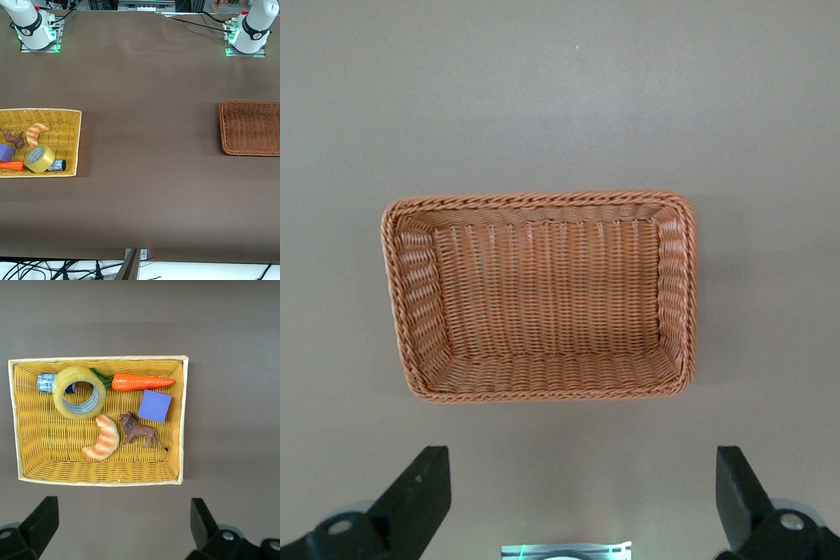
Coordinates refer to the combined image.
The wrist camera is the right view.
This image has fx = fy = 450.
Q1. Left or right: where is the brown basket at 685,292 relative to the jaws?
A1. Right.

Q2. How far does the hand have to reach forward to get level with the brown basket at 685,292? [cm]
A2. 34.7cm.

